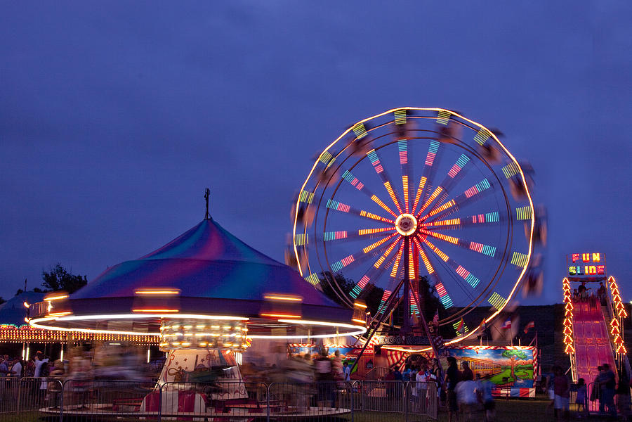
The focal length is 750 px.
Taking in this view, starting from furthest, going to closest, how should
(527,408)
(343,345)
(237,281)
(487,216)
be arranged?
(343,345) > (487,216) > (527,408) > (237,281)

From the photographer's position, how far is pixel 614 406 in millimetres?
16750

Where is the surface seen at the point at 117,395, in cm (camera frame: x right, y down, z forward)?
(-433, 402, 1642)

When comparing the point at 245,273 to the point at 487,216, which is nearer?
the point at 245,273

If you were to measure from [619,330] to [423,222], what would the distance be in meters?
7.95

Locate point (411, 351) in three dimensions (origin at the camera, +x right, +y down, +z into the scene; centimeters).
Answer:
(369, 539, 2894)

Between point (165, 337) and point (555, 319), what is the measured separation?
1010 inches

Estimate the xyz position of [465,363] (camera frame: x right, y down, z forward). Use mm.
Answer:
(2887, 2955, 14555)

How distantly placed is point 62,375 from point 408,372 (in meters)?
13.1

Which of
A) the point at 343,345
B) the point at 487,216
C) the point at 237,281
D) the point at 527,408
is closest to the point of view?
the point at 237,281

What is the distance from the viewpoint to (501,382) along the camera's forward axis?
26953mm

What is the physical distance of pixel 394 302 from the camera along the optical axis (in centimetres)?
3025

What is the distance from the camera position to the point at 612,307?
30.1m

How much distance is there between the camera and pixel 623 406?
15.5m

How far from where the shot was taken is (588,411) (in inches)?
732

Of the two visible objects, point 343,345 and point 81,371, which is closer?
point 81,371

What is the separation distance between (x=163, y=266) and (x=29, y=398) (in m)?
3.90

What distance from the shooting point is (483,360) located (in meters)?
27.3

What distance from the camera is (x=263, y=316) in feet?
46.5

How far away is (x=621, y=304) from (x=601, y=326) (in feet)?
3.86

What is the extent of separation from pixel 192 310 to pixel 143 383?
2855mm

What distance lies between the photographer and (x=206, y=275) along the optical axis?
578 inches

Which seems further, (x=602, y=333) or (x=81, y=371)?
(x=602, y=333)
